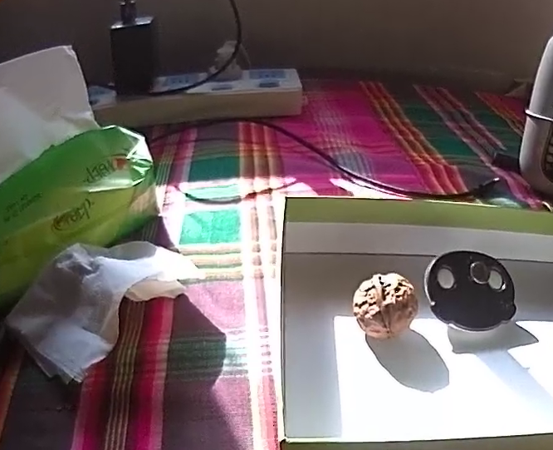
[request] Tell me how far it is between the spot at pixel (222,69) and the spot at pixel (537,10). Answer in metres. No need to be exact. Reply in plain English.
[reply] A straight line from the spot at pixel (222,69) to the spot at pixel (537,10) would be 0.42m long.
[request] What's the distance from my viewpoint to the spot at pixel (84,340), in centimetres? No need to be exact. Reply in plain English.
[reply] The distance between the lens and the spot at pixel (84,340) is 21cm.
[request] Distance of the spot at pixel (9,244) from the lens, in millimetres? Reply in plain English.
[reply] The estimated depth of the spot at pixel (9,244) from the camera is 236mm.
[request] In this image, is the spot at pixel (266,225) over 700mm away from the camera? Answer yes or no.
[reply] No
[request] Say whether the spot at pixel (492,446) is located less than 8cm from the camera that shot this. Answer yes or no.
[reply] No
